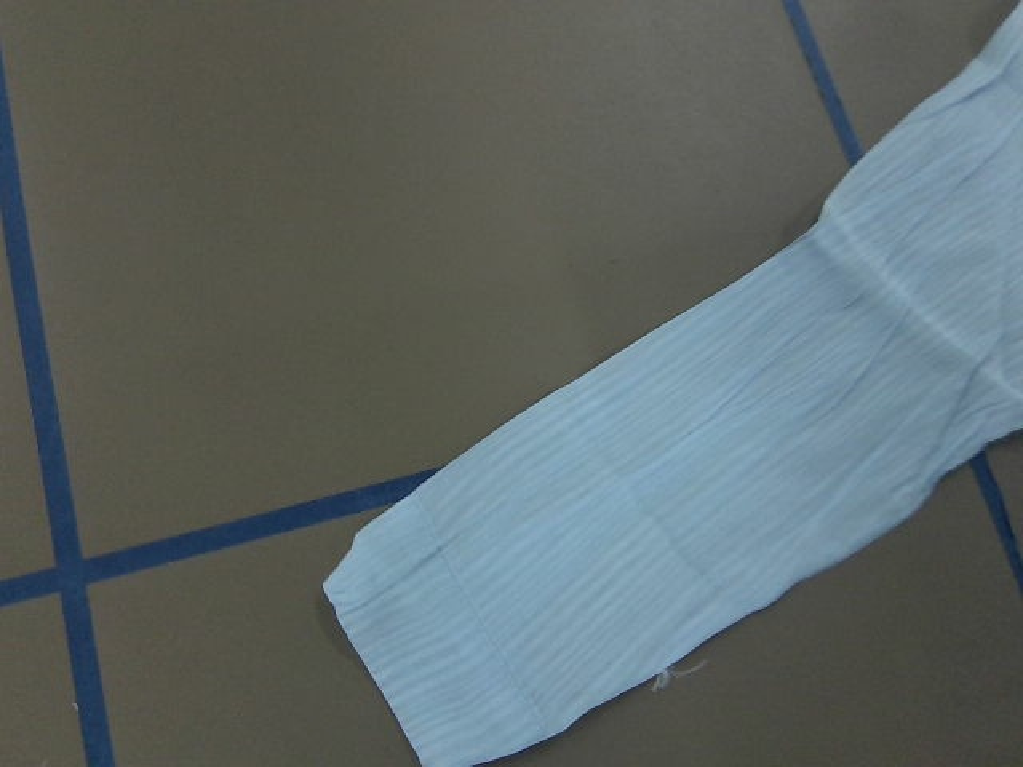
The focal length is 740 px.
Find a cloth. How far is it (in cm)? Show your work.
Position in the image: (784, 422)
Edge pixels: (671, 320), (854, 550)
Apparent span = √((854 − 671)² + (550 − 320)²) = 294 px
True span ≈ 13.1 cm
Distance from the camera = focal length × true span / apparent span = 740 × 13.1 / 294 = 33.0 cm
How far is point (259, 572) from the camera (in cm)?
30.1
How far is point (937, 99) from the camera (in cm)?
38.9
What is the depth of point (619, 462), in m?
0.327
